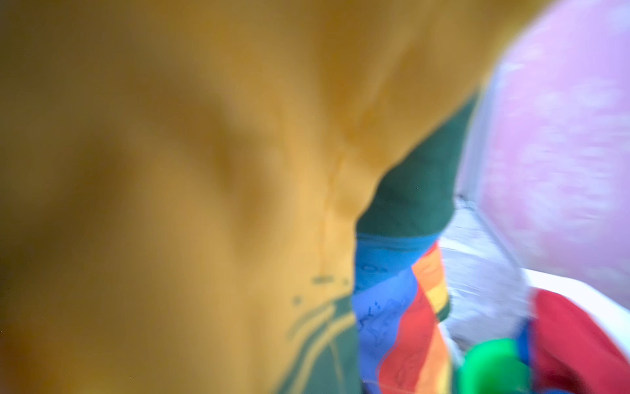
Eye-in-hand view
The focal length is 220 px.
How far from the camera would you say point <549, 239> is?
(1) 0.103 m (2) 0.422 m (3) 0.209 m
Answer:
2
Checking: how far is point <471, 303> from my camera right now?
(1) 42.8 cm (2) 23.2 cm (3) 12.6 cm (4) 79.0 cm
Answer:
1
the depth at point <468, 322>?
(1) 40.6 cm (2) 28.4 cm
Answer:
1
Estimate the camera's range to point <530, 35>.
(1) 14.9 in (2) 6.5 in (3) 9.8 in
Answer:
1
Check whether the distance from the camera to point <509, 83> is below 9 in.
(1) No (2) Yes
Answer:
1
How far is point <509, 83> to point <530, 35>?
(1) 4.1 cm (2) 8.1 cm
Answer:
2
